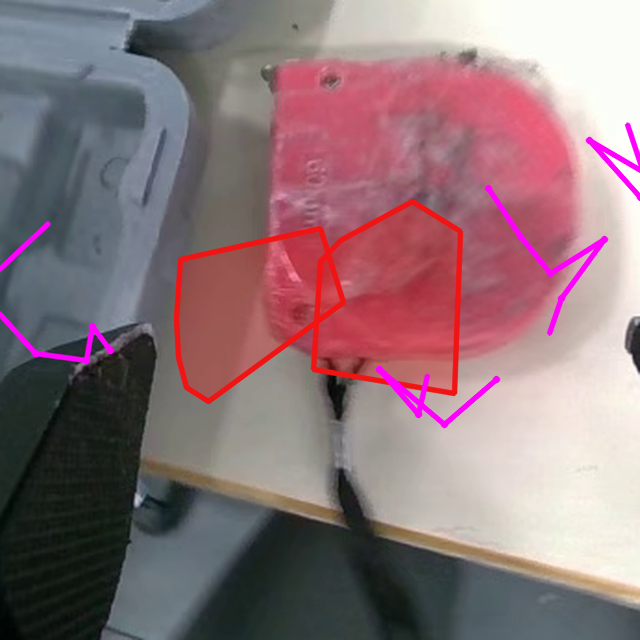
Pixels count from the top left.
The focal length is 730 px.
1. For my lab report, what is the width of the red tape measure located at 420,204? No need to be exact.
6 cm
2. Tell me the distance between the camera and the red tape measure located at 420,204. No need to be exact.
15 cm
